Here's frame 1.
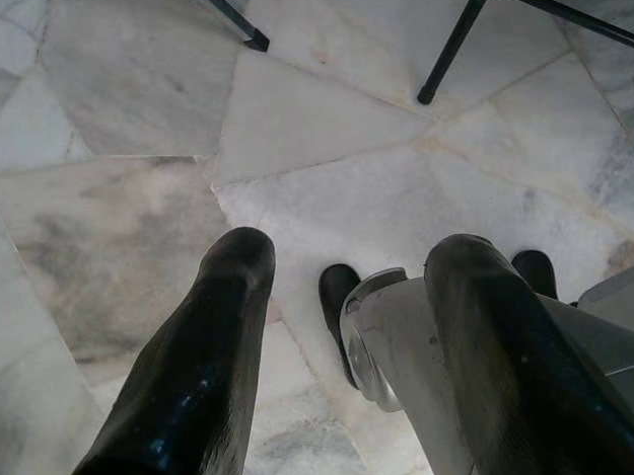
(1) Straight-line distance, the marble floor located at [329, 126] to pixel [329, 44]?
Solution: 5.0 inches
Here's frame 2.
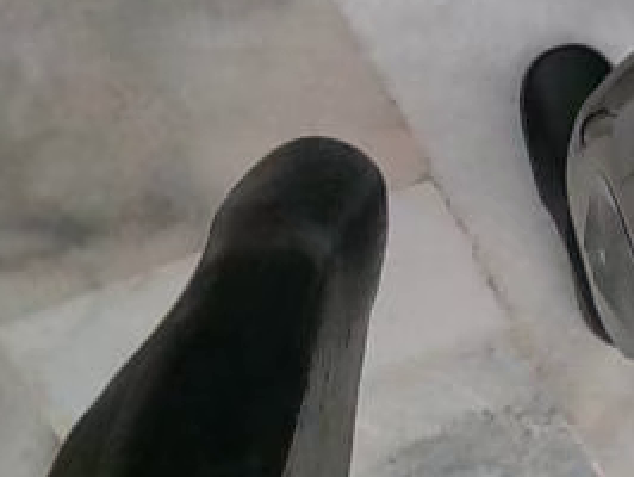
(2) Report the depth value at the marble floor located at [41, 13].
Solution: 24.0 inches
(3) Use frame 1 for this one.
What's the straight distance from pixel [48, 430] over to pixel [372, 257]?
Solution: 20.9 inches
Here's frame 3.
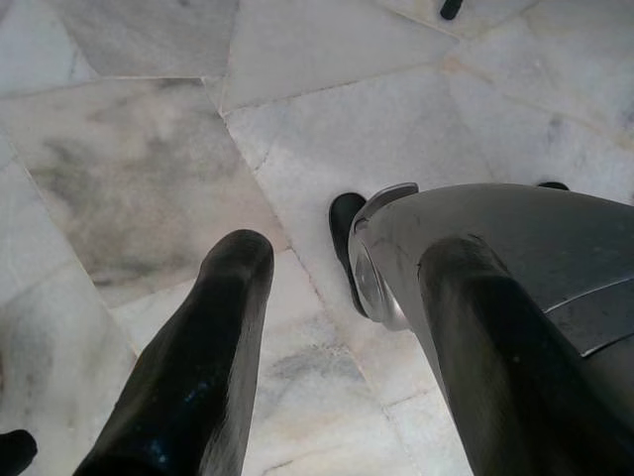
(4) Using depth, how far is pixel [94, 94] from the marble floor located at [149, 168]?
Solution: 5.1 inches
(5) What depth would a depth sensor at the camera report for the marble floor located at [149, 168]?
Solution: 22.9 inches
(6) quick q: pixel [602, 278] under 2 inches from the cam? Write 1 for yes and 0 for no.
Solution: 0
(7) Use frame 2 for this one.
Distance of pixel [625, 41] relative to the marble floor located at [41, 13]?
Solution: 14.0 inches
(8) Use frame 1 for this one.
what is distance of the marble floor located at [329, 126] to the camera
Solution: 24.2 inches
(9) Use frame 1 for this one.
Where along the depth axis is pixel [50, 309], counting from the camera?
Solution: 23.2 inches
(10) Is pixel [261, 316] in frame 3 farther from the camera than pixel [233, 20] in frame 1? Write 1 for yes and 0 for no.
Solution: 0
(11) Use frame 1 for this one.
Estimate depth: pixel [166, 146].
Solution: 23.8 inches
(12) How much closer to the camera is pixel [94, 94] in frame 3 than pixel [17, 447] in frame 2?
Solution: 3.7 inches
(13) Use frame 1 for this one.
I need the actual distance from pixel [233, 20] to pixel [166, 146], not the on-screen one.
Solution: 8.0 inches
